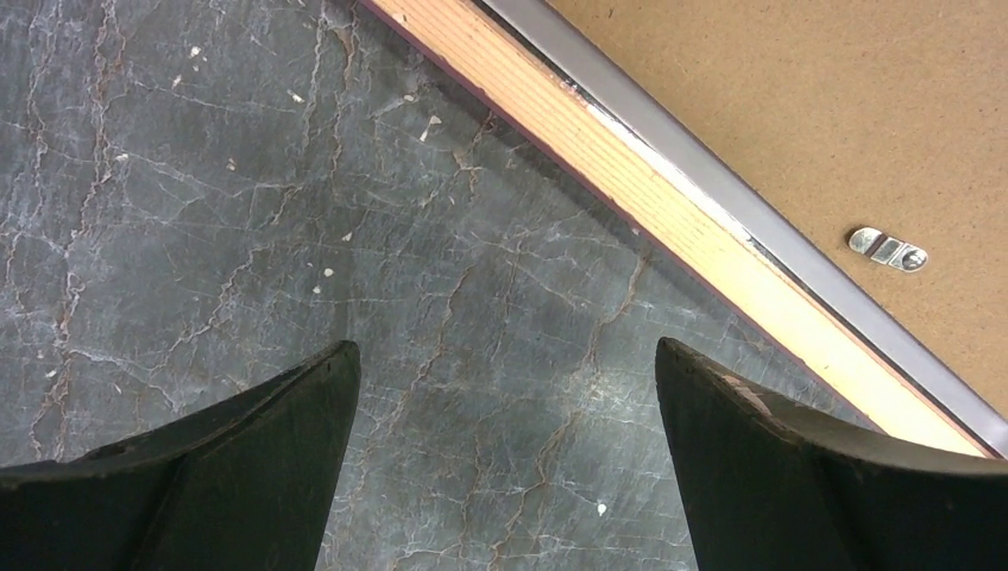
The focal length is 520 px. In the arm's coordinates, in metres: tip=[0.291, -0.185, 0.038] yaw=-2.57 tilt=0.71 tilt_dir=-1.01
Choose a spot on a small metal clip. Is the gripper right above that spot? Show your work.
Small metal clip: pixel (898, 255)
Spot straight below the gripper: (505, 326)
Gap right in the image ≈ 0.130 m
Gap up in the image ≈ 0.025 m
Image right, in the arm's axes = (cos(yaw), sin(yaw)) = (cos(-2.57), sin(-2.57)) = (-0.841, -0.541)
Image up, in the arm's axes = (-sin(yaw), cos(yaw)) = (0.541, -0.841)
Move = gap right * image right + gap up * image up = 0.130 * (-0.841, -0.541) + 0.025 * (0.541, -0.841) = (-0.096, -0.091) m
New position = tip + move = (0.291, -0.185) + (-0.096, -0.091) = (0.195, -0.276) m
Distance to move = sqrt((-0.096)^2 + (-0.091)^2) = 0.132 m
Lined up (within 0.02 m)? 0.132 >= 0.02, so no
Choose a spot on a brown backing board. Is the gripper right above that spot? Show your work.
Brown backing board: pixel (842, 95)
Spot straight below the gripper: (505, 326)
Gap right in the image ≈ 0.105 m
Gap up in the image ≈ 0.074 m
Image right, in the arm's axes = (cos(yaw), sin(yaw)) = (cos(-2.57), sin(-2.57)) = (-0.841, -0.541)
Image up, in the arm's axes = (-sin(yaw), cos(yaw)) = (0.541, -0.841)
Move = gap right * image right + gap up * image up = 0.105 * (-0.841, -0.541) + 0.074 * (0.541, -0.841) = (-0.048, -0.119) m
New position = tip + move = (0.291, -0.185) + (-0.048, -0.119) = (0.243, -0.304) m
Distance to move = sqrt((-0.048)^2 + (-0.119)^2) = 0.128 m
Lined up (within 0.02 m)? 0.128 >= 0.02, so no
